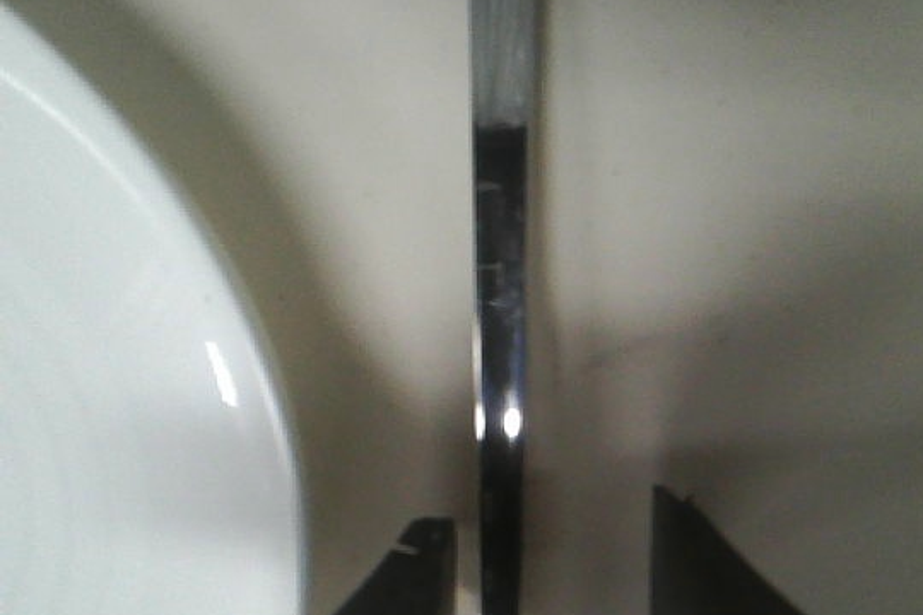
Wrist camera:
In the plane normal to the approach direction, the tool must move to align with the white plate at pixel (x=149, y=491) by 2.5 in left and 0.1 in up.
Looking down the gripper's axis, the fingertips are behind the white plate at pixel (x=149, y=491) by 0.7 in.
